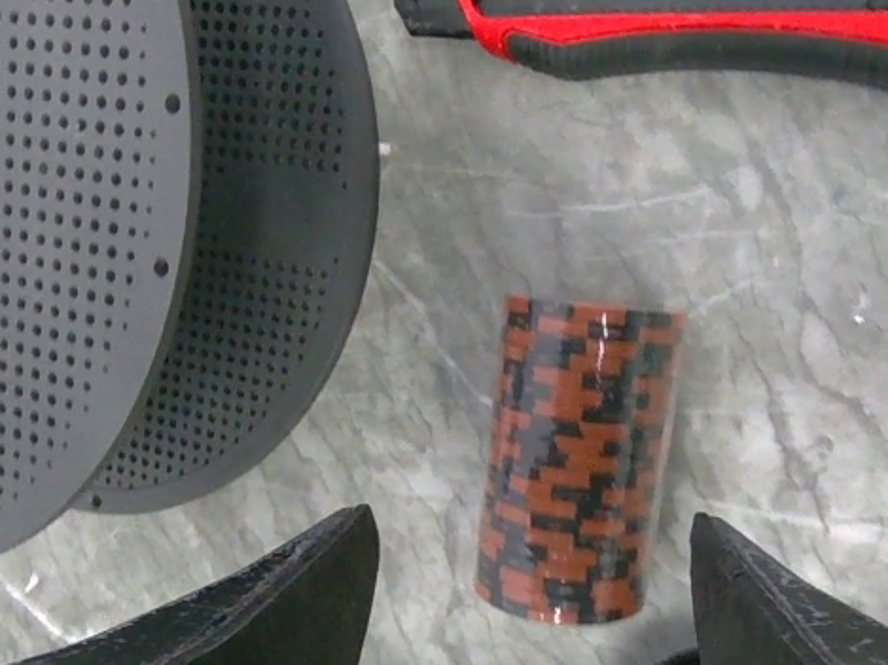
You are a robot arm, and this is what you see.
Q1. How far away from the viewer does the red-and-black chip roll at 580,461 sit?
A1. About 16.3 cm

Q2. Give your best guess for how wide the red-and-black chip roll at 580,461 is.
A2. About 3.6 cm

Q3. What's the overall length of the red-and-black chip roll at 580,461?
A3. About 6.6 cm

